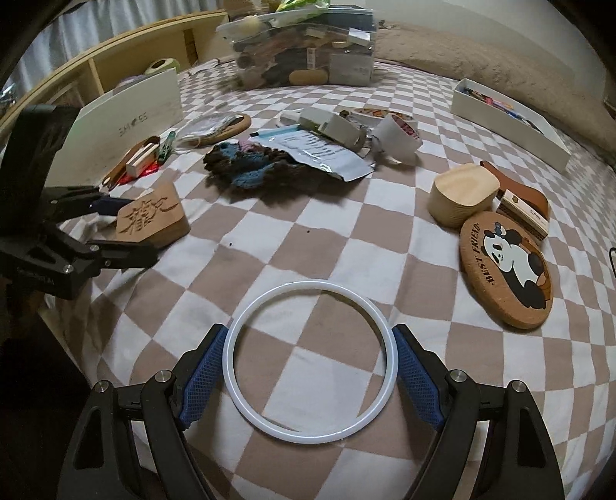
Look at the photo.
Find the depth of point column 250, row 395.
about 10 cm
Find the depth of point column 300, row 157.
about 17 cm
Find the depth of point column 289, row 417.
about 9 cm
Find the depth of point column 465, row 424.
about 5 cm
